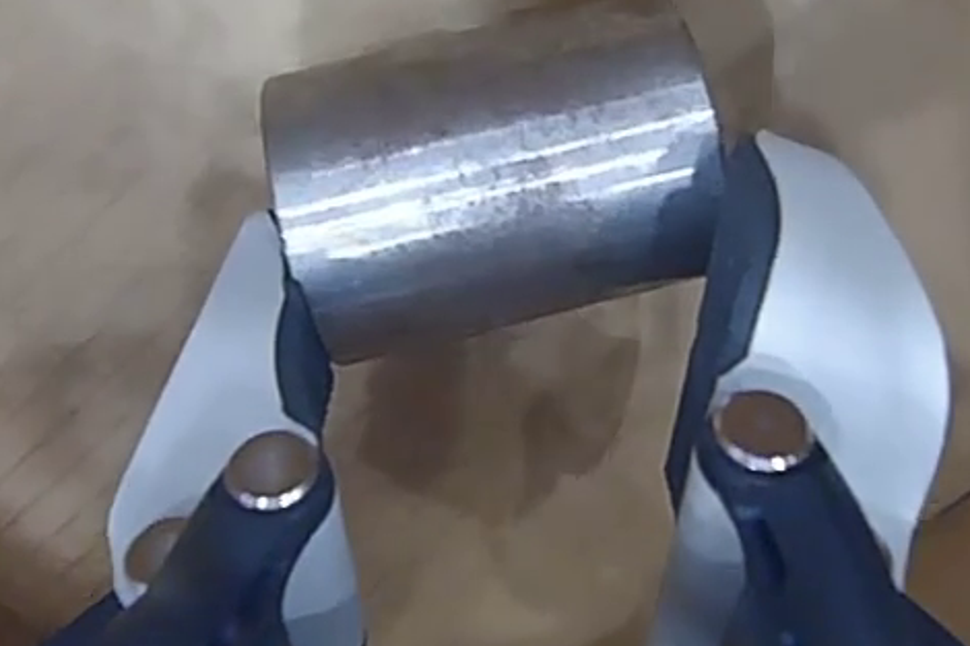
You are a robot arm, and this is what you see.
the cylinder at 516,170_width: 34 mm
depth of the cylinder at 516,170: 111 mm
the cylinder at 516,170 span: 50 mm
